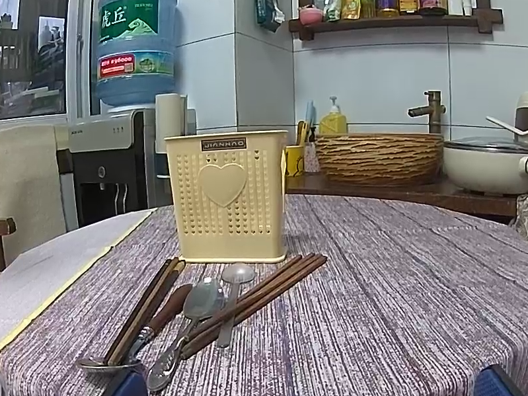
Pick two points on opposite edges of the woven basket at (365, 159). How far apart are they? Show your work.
Real span ≈ 13.8 cm
Edge pixels: (379, 133), (379, 185)
Apparent span = 185 − 133 = 52 px
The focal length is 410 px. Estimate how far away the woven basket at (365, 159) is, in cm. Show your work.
Distance from the camera = focal length × real span / apparent span = 410 × 13.8 / 52 = 108.8 cm
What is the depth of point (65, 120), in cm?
112.1
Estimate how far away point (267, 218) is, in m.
0.468
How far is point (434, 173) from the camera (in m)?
1.110
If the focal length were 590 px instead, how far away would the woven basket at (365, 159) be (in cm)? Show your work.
Distance from the camera = focal length × real span / apparent span = 590 × 13.8 / 52 = 156.6 cm
